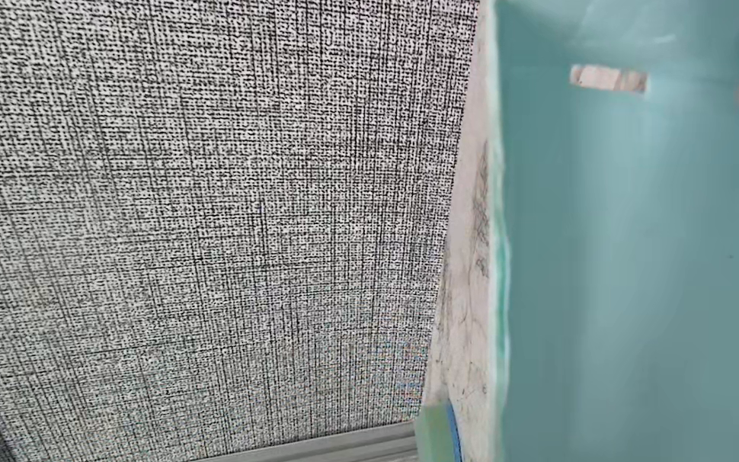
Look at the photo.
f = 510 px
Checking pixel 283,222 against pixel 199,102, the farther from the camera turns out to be pixel 283,222.
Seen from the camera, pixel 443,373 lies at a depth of 54.4 cm.
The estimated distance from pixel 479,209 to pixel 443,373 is 20.7 cm.
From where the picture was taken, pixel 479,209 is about 41.3 cm away.
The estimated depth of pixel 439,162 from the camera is 51.9 cm.
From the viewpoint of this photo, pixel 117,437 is 65.7 cm away.
